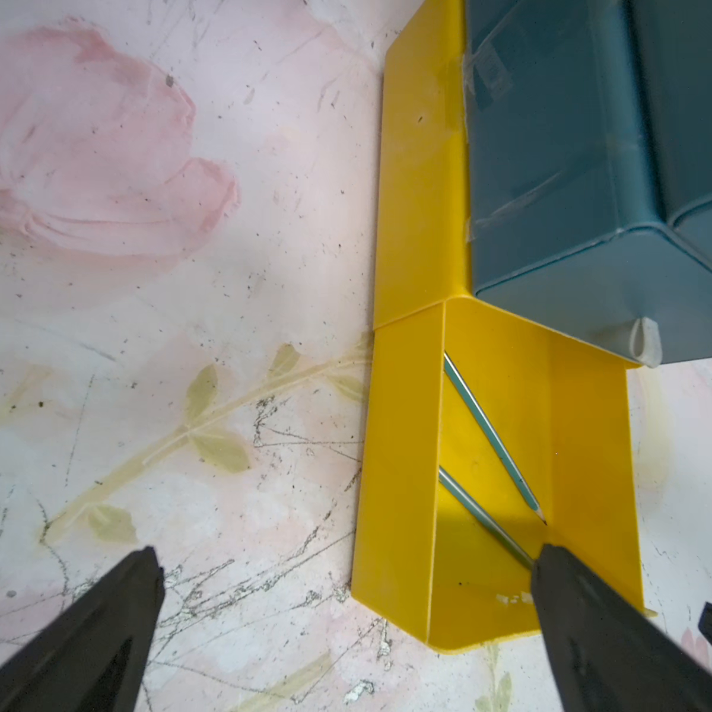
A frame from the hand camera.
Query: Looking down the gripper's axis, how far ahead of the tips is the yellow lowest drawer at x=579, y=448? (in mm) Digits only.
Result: 174
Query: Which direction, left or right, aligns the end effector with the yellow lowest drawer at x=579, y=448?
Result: right
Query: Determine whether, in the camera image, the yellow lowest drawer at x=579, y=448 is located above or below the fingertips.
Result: above
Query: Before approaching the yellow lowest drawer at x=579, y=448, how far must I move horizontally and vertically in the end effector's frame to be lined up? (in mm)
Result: right 174, then down 113
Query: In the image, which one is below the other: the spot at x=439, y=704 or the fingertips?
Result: the spot at x=439, y=704
